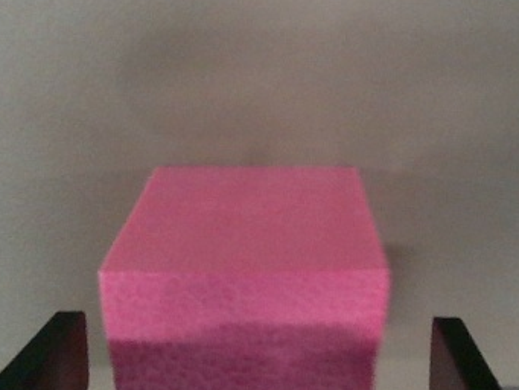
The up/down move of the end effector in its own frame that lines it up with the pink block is 3.4 centimetres up.
